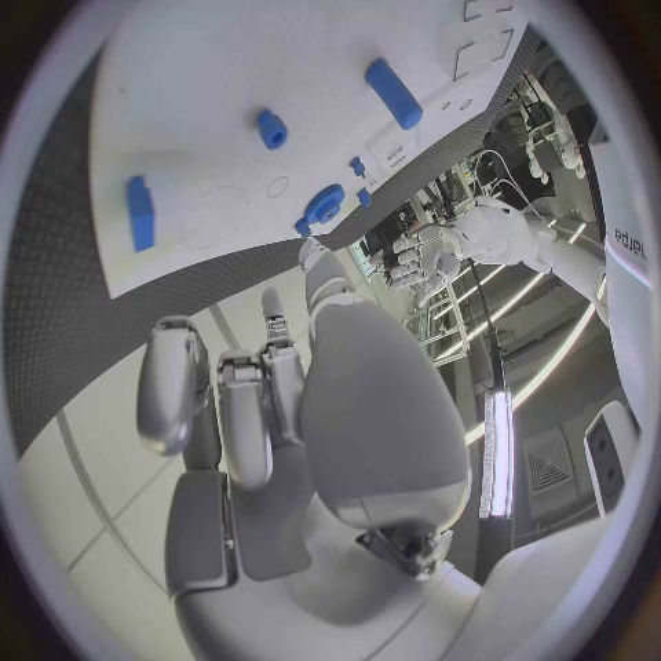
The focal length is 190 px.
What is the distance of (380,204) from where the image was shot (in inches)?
17.44

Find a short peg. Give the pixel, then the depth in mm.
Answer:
(270, 131), 68 mm

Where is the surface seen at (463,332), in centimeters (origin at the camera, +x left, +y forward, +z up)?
(-107.5, 121.9, -1.6)

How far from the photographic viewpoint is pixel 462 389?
236.3cm

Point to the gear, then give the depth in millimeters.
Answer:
(324, 205), 215 millimeters

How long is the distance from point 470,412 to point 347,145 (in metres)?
2.940

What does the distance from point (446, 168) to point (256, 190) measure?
65.6cm

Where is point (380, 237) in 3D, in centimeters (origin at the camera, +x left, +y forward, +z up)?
(-54.5, 169.5, 72.4)

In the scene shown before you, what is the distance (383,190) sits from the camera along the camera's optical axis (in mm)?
356

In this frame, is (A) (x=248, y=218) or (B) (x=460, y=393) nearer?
(A) (x=248, y=218)

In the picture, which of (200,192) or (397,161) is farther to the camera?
(397,161)

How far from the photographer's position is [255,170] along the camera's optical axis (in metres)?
0.111

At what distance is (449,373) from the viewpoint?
2.720m

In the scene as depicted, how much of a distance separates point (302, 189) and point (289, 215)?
0.041 m

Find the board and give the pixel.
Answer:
[219,84]

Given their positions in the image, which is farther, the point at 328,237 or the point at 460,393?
the point at 460,393

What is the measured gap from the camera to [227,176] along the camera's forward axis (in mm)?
99

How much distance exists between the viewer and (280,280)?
117.6 centimetres

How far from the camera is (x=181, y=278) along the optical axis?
0.533 ft

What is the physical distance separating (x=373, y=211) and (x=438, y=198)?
452 mm

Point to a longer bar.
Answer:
(391, 92)

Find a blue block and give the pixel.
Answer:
(139, 211)
